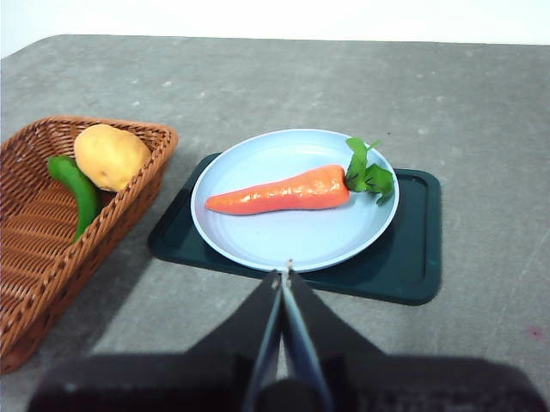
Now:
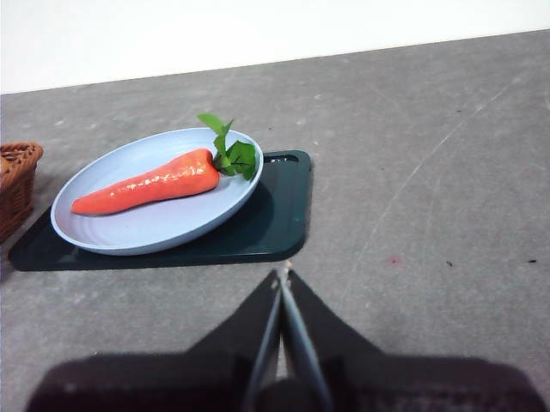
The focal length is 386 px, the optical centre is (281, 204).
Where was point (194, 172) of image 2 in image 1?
[327, 189]
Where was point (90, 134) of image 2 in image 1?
[201, 105]
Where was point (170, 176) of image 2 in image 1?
[303, 190]
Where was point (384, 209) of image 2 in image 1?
[523, 266]
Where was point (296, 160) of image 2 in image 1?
[425, 185]
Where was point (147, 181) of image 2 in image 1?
[281, 191]
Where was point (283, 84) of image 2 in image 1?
[399, 74]
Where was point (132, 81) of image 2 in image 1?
[234, 41]
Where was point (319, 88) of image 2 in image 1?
[441, 88]
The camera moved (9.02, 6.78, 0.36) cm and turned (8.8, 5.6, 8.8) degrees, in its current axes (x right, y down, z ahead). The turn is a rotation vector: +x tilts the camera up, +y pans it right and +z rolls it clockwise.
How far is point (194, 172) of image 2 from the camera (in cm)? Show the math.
In image 1: (327, 189)
Lens distortion: small
Corrected for the turn = (327, 189) rotated by (-8.8, -5.6, -8.8) degrees = (291, 244)
Disparity in x = 291 - 194 = 97 px
Pixels from centre = 291 - 281 = 10 px
Depth = (focal length · move right - pixels from centre · move ahead) / disparity = (386 · 9.02 - 10 · 0.36) / 97 = (3481.72 - 3.6) / 97 = 3478.12 / 97 = 35.9 cm
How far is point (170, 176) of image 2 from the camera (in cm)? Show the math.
In image 1: (303, 190)
Lens distortion: small
Corrected for the turn = (303, 190) rotated by (-8.8, -5.6, -8.8) degrees = (267, 249)
Disparity in x = 267 - 170 = 97 px
Pixels from centre = 267 - 281 = -14 px
Depth = (focal length · move right - pixels from centre · move ahead) / disparity = (386 · 9.02 - (-14) · 0.36) / 97 = (3481.72 - (-5.04)) / 97 = 3486.76 / 97 = 35.9 cm
